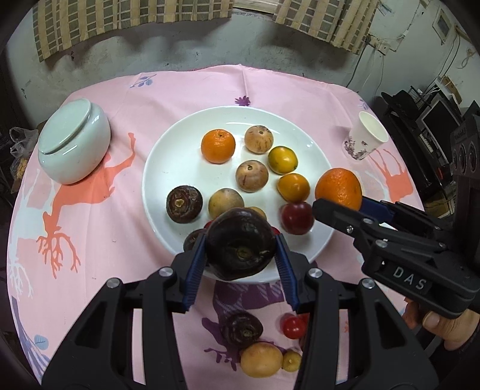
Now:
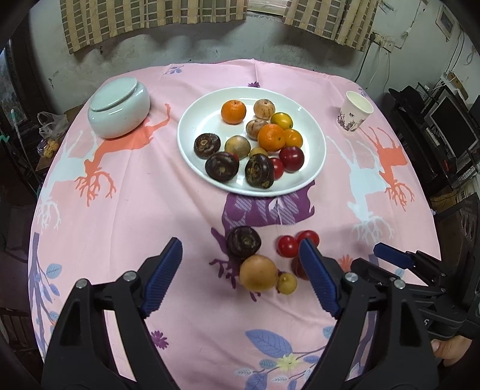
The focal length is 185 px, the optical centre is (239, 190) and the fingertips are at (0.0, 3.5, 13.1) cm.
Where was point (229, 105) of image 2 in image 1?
[212, 139]
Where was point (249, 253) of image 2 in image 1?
[249, 342]
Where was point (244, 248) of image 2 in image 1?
[244, 340]
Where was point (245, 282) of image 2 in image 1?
[249, 374]
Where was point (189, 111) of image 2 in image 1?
[158, 147]
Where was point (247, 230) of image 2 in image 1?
[246, 321]
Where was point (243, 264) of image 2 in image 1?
[244, 355]
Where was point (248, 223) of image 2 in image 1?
[245, 305]
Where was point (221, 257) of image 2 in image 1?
[218, 348]
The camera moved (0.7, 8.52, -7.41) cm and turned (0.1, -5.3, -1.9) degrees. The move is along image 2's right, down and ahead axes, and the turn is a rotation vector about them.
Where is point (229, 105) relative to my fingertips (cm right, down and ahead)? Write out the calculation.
Match in image 1: (212, 139)
Lens distortion: too large to triangulate
Estimated depth ≈ 30.2 cm
Right of the camera ≈ -1.9 cm
Down from the camera ≈ -15.1 cm
From the fingertips = (right, down, depth) − fingertips = (-1.9, -15.1, 30.2) − (0.0, 3.5, 13.1) = (-1.9, -18.6, 17.1) cm
Between the fingers? no
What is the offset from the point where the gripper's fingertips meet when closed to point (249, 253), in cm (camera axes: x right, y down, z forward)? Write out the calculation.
Match in image 1: (249, 342)
Lens distortion: too large to triangulate
Estimated depth ≈ 21.7 cm
Right of the camera ≈ 1.1 cm
Down from the camera ≈ 7.6 cm
From the fingertips = (right, down, depth) − fingertips = (1.1, 7.6, 21.7) − (0.0, 3.5, 13.1) = (1.1, 4.1, 8.6) cm
Between the fingers? no
